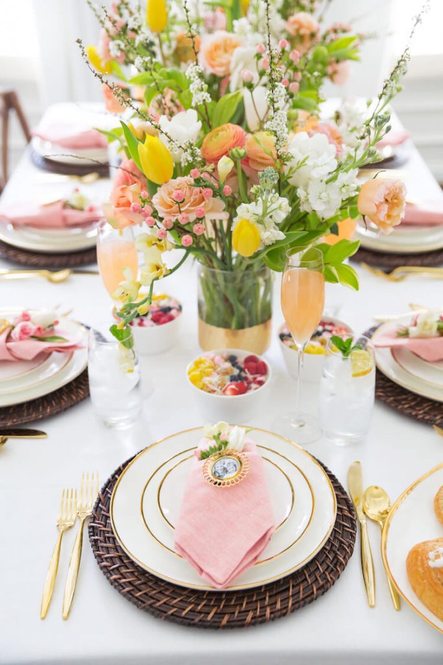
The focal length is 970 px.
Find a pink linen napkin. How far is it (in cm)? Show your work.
Position in the image: (225, 523)
Edges: (205, 580), (253, 443)
Size in pixels = sqrt((253 - 205)^2 + (580 - 443)^2) = 145 px
Real size: about 16.0 cm
Depth = focal length * real size / size in pixels = 970 * 16.0 / 145 = 107.0 cm
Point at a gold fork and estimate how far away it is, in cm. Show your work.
Position in the image: (77, 549)
Edges: (63, 617), (93, 473)
Size in pixels = sqrt((93 - 63)^2 + (617 - 473)^2) = 147 px
Real size: about 17.5 cm
Depth = focal length * real size / size in pixels = 970 * 17.5 / 147 = 115.5 cm
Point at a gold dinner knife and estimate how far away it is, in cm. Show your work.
Position in the image: (363, 529)
Edges: (354, 462), (372, 606)
Size in pixels = sqrt((372 - 354)^2 + (606 - 462)^2) = 145 px
Real size: about 17.1 cm
Depth = focal length * real size / size in pixels = 970 * 17.1 / 145 = 114.4 cm
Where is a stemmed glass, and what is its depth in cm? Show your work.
Position in the image: (302, 327)
Edges: (298, 443), (305, 247)
Size in pixels = sqrt((305 - 298)^2 + (443 - 247)^2) = 196 px
Real size: about 24.5 cm
Depth = focal length * real size / size in pixels = 970 * 24.5 / 196 = 121.2 cm
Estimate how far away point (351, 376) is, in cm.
123.1
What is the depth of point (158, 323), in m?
1.455
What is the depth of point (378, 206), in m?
1.186
